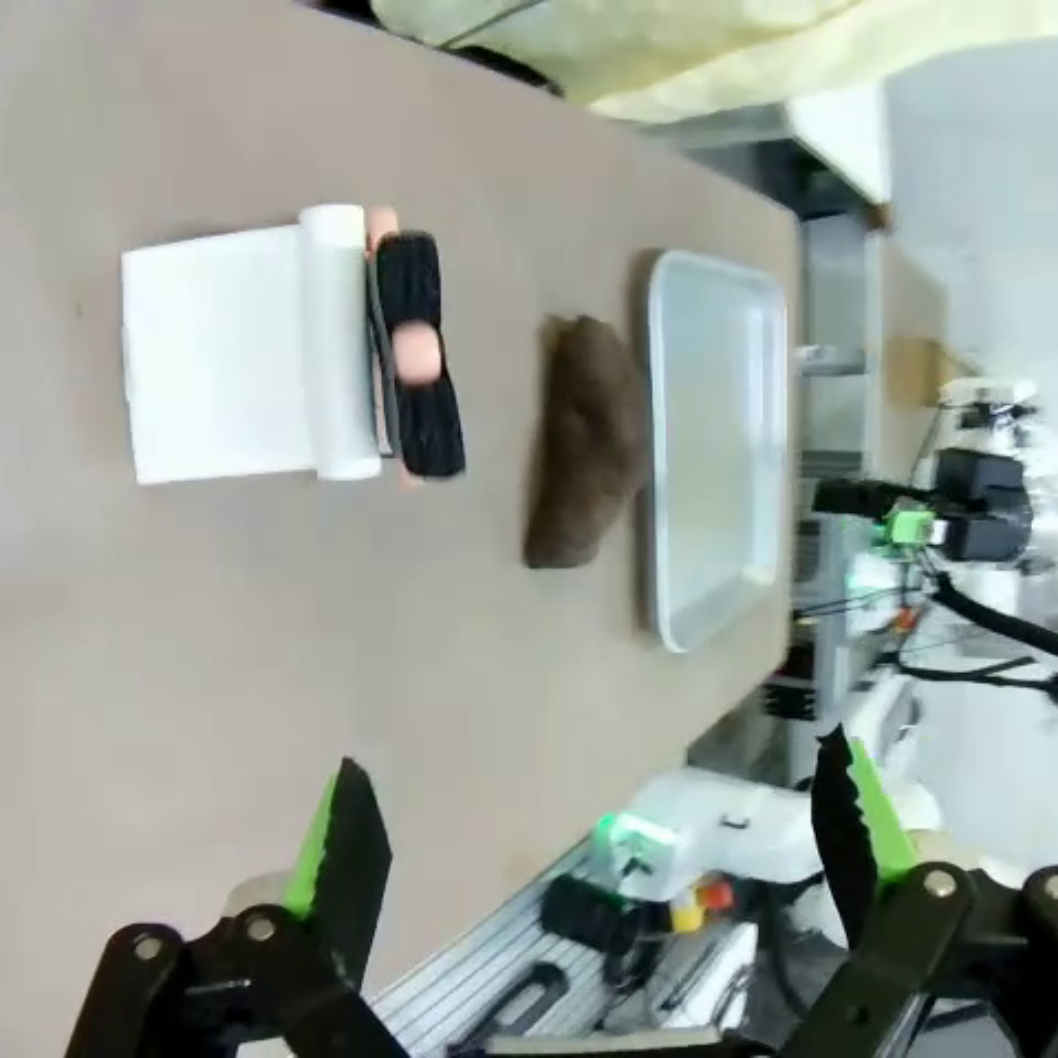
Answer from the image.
Q: the brown cloth, width
Answer in inches.
A: It measures about 3.0 inches.
Q: Camera-to-roll range in inches?
A: Roughly 10.9 inches.
Q: Give an estimate of the overall length of the brown cloth. Answer in inches.
A: Roughly 6.9 inches at its longest.
Q: What is the direct line distance between the roll @ (331, 230) and the brown cloth @ (596, 391) in inches?
A: That's roughly 11.5 inches.
